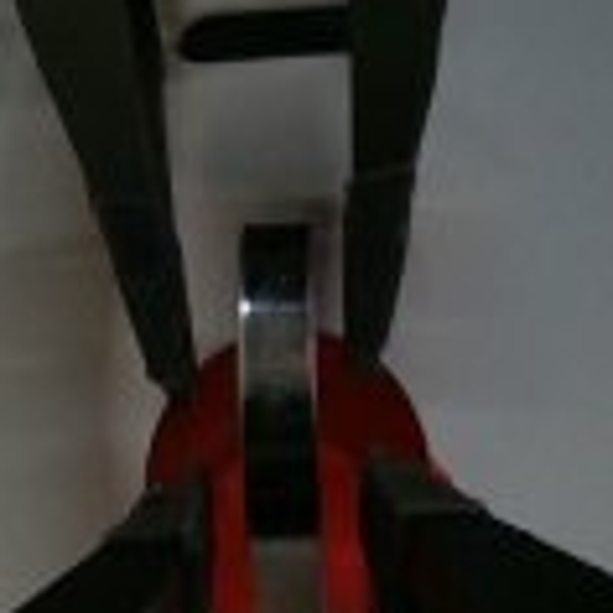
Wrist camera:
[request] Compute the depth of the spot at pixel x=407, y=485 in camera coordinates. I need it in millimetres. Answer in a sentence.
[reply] The camera is 123 millimeters from the spot at pixel x=407, y=485.
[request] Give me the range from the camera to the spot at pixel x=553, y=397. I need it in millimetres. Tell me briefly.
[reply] Depth: 219 millimeters.
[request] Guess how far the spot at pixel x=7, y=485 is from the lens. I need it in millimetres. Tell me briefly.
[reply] 210 millimeters.
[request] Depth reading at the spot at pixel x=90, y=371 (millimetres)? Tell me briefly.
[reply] 228 millimeters or so.
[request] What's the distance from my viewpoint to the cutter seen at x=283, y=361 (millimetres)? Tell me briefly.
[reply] Looks like 116 millimeters.
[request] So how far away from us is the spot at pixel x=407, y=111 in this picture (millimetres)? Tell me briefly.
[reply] 158 millimeters from the camera.
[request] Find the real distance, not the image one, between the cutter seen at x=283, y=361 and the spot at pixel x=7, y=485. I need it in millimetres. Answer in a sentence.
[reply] That's roughly 125 millimeters.
